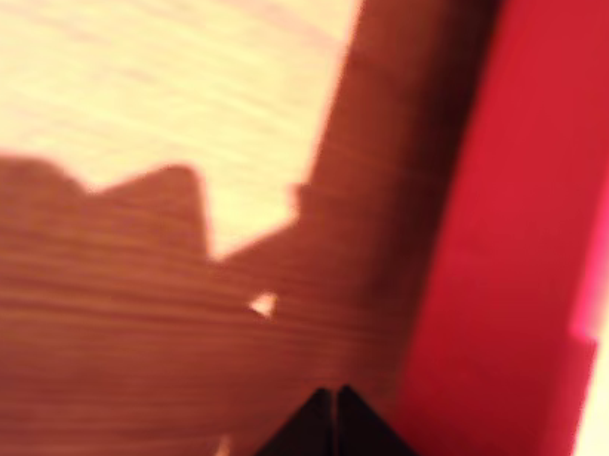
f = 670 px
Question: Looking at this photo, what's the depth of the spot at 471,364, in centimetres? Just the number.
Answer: 11.1

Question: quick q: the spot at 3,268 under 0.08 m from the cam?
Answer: no

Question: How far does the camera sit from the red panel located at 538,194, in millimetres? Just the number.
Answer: 109

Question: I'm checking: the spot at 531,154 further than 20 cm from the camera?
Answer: no

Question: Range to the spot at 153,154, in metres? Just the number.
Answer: 0.133

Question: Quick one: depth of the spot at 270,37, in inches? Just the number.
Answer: 5.8

